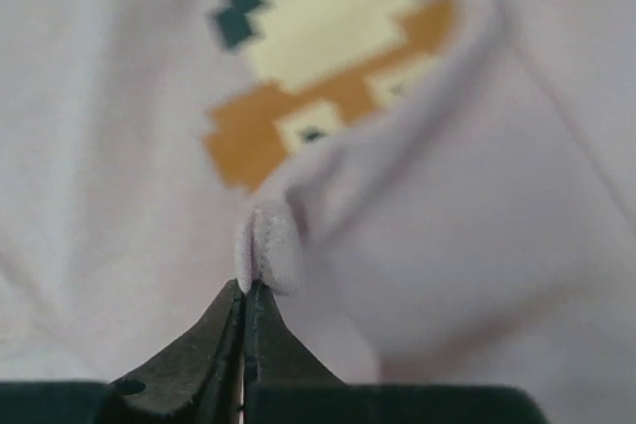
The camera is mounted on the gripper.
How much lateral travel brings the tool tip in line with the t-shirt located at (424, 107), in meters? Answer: It's 0.054 meters to the right.
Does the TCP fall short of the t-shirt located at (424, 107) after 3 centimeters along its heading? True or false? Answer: True.
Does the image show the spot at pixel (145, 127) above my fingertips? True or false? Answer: True.
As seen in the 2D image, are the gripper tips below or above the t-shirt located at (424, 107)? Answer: The gripper tips appear below the t-shirt located at (424, 107) in the 2D image.
